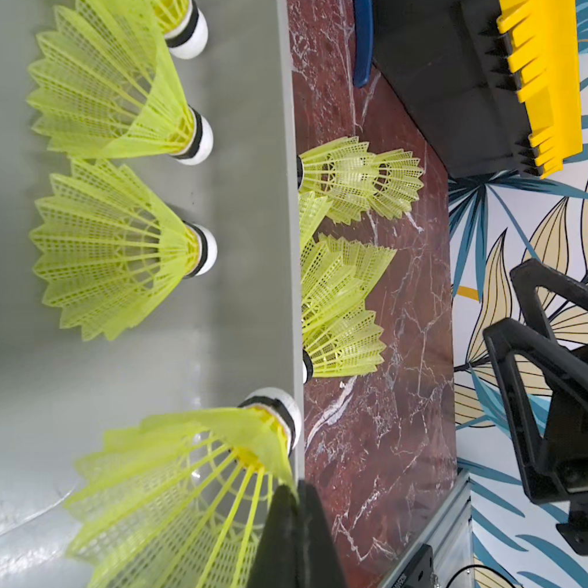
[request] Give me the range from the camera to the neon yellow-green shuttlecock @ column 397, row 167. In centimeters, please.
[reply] ~36.2 cm.
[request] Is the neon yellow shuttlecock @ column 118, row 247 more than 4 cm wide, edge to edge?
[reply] Yes.
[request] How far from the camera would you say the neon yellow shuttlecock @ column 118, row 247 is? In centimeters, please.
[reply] ~17.7 cm.
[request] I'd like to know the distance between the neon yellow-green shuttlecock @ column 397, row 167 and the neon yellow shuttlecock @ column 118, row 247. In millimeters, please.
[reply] ~268 mm.
